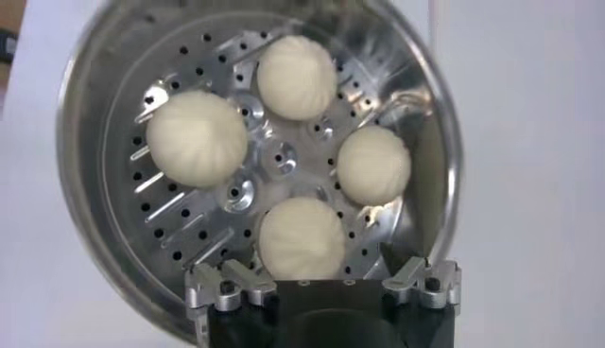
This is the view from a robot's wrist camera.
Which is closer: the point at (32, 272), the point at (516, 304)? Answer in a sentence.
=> The point at (32, 272) is the nearer one.
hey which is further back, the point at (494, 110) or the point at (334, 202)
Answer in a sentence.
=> I'd go with the point at (494, 110).
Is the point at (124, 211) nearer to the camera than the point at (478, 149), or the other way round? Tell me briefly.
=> Looks like the point at (124, 211).
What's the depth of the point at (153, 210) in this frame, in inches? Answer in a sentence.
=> Its depth is about 9.6 inches.
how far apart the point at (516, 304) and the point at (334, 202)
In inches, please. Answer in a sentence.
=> They're about 13.5 inches apart.
